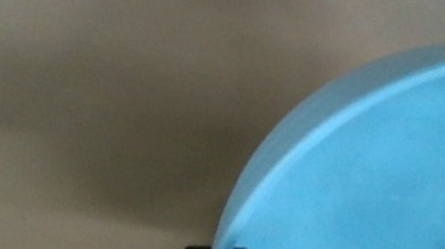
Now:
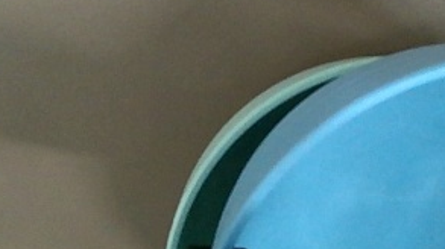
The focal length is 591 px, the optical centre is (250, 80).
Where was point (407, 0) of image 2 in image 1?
hidden
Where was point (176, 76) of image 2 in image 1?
hidden
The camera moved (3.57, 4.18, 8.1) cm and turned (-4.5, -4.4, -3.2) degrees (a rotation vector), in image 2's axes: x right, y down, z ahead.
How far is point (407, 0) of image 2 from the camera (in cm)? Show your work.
In image 1: hidden, so can't triangulate
Depth ≈ 20.3 cm
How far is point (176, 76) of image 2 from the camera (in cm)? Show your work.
In image 1: hidden, so can't triangulate
Depth ≈ 21.5 cm
